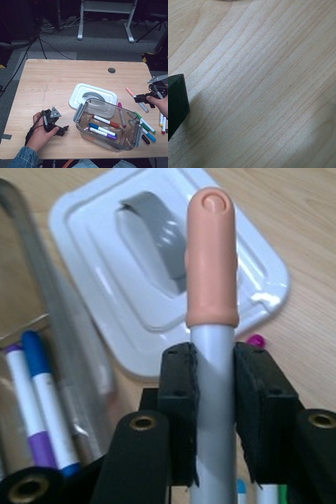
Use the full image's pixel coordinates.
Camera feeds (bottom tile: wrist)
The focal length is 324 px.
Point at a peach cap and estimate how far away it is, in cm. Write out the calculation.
Position in the image: (211, 272)
Endpoints: (212, 188), (212, 323)
Size in pixels = 323 − 188 = 135 px
Actual size ≈ 4.1 cm
Depth = focal length × actual size / size in pixels = 324 × 4.1 / 135 = 9.8 cm
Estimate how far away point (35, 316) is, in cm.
32.0
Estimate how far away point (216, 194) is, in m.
0.096
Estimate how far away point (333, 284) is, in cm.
27.9
